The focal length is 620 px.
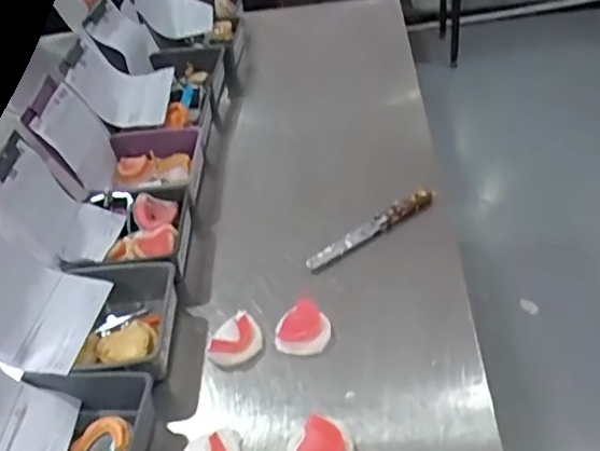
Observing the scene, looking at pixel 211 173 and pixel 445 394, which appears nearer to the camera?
pixel 445 394

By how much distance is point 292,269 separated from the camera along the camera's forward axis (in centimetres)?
91.3

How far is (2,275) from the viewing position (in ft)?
2.557

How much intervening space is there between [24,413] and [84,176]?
0.442m

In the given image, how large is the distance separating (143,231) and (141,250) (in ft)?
0.164

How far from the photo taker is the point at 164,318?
2.671 feet

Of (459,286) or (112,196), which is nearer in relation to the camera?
(459,286)

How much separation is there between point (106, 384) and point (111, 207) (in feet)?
1.134

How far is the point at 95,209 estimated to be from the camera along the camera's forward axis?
986 millimetres

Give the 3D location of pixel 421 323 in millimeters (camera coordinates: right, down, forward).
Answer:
(160, 128, 811)

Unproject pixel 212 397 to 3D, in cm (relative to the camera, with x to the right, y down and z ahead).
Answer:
(-10.9, 21.4, 77.0)

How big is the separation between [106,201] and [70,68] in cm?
29.1

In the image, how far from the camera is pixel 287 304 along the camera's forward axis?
0.861m

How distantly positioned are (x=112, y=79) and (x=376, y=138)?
557mm

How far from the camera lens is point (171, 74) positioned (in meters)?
1.267

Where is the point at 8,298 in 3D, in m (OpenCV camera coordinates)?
(-0.365, 0.091, 0.773)

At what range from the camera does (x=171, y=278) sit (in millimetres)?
860

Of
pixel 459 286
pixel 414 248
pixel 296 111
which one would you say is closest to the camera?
pixel 459 286

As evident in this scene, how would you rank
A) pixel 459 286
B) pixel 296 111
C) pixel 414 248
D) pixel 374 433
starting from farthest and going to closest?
pixel 296 111 → pixel 414 248 → pixel 459 286 → pixel 374 433

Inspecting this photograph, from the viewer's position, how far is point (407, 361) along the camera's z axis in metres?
0.771

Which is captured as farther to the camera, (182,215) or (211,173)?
(211,173)

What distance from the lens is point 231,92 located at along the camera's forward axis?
58.35 inches

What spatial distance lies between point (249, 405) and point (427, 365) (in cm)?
22.4
